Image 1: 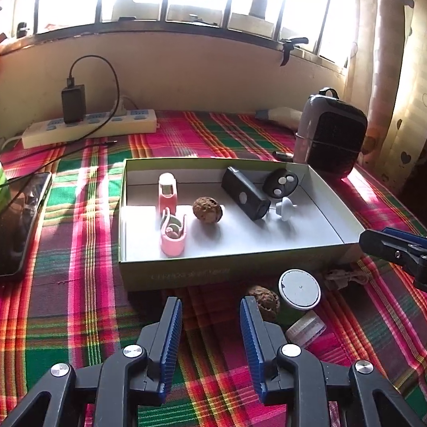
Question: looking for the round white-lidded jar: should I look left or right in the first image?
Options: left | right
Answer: right

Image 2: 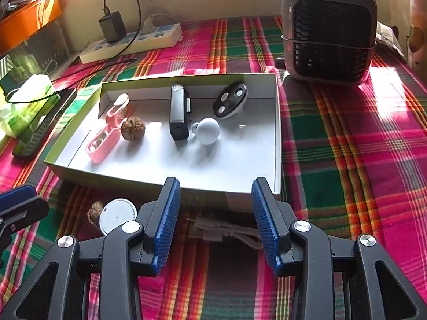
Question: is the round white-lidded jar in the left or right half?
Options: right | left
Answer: left

